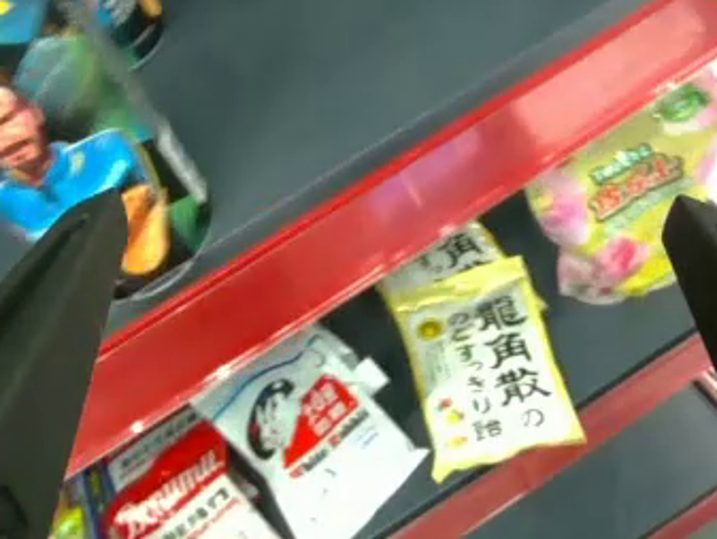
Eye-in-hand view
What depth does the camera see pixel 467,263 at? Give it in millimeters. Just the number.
705
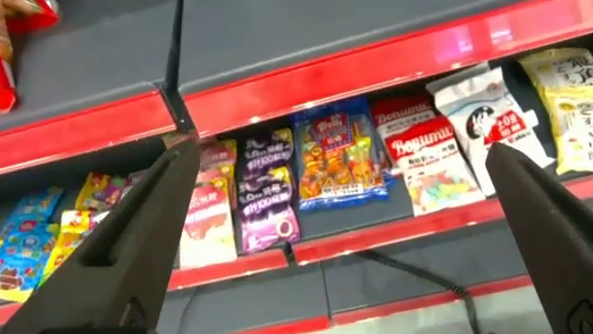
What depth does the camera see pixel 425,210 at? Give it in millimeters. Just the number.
641
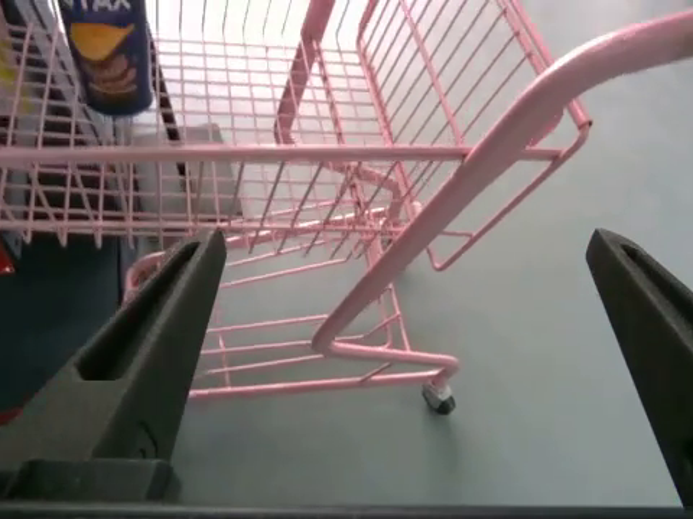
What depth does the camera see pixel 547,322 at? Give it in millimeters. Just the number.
1118
